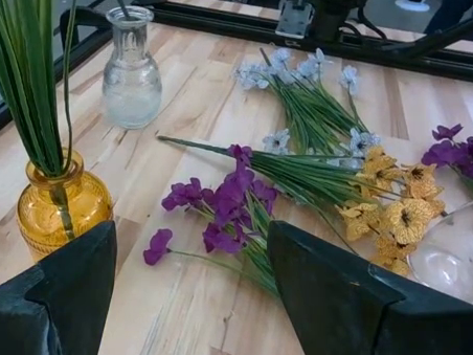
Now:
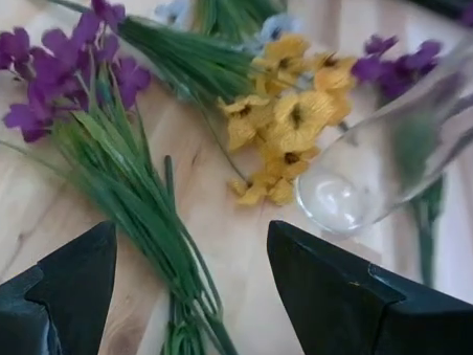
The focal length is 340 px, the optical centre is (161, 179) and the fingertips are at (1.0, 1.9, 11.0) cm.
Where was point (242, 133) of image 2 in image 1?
[360, 229]
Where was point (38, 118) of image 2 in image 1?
[215, 236]
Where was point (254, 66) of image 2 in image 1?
[357, 179]
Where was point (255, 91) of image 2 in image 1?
[362, 197]
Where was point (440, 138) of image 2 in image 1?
out of view
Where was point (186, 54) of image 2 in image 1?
[299, 174]
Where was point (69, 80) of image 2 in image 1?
[236, 209]
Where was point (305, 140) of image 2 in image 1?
[416, 235]
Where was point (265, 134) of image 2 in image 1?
[377, 228]
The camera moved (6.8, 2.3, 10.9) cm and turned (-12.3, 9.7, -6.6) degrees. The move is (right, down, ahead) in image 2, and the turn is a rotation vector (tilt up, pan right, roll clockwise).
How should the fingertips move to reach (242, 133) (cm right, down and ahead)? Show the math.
Match in image 1: (360, 229)
Lens distortion: small
With the camera's turn undone = (360, 229) rotated by (12.3, -9.7, 6.6) degrees = (285, 172)
Parallax in x = 285 - 242 = 43 px
Pixels from centre = 285 - 161 = 124 px
Depth = (focal length * move right - pixels from centre * move ahead) / parallax = (340 * 6.8 - 124 * 10.9) / 43 = (2312 - 1351.6) / 43 = 960.4 / 43 = 22.3 cm
Right of the camera = (x - centre x) * depth / focal length = (242 - 161) * 22.3 / 340 = 5.3 cm
Down from the camera = (y - centre y) * depth / focal length = (133 - 179) * 22.3 / 340 = -3.0 cm
Offset = (right, down, depth) - fingertips = (5.3, -3.0, 22.3) - (1.0, 1.9, 11.0) = (4.3, -4.9, 11.3) cm
Between the fingers? no
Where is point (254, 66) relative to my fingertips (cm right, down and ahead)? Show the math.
Match in image 1: (357, 179)
Lens distortion: small
With the camera's turn undone = (357, 179) rotated by (12.3, -9.7, 6.6) degrees = (292, 126)
Parallax in y = 126 - 66 = 60 px
Pixels from centre = 126 - 179 = -53 px
Depth = (focal length * move down - pixels from centre * move ahead) / parallax = (340 * 2.3 - (-53) * 10.9) / 60 = (782 - (-577.7)) / 60 = 1359.7 / 60 = 22.7 cm
Right of the camera = (x - centre x) * depth / focal length = (254 - 161) * 22.7 / 340 = 6.2 cm
Down from the camera = (y - centre y) * depth / focal length = (66 - 179) * 22.7 / 340 = -7.5 cm
Offset = (right, down, depth) - fingertips = (6.2, -7.5, 22.7) - (1.0, 1.9, 11.0) = (5.2, -9.4, 11.7) cm
Between the fingers? no
